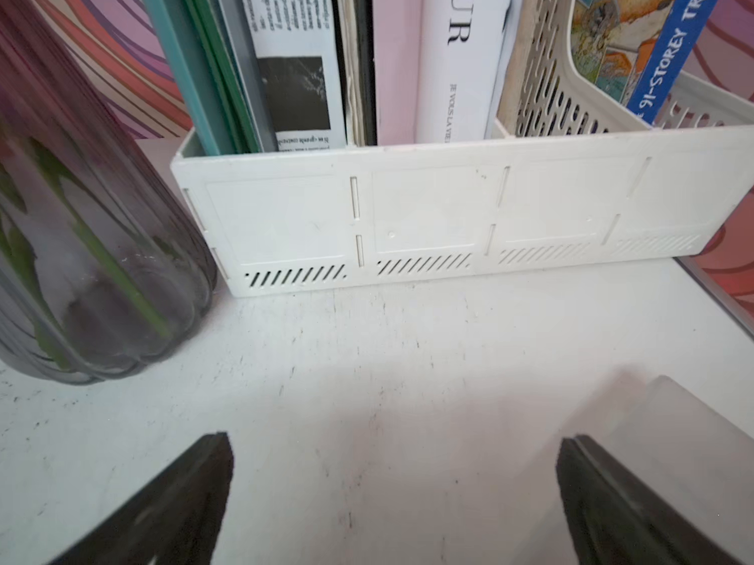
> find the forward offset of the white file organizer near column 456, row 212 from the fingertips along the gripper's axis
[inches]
5.0 in.
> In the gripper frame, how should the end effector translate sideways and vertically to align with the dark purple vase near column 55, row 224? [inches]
Left by 5.5 in, up by 1.6 in.
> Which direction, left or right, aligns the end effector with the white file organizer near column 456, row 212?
Right.
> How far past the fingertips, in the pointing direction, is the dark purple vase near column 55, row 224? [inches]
2.5 in.
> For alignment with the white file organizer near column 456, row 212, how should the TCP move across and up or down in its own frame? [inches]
Right by 1.2 in, up by 0.9 in.
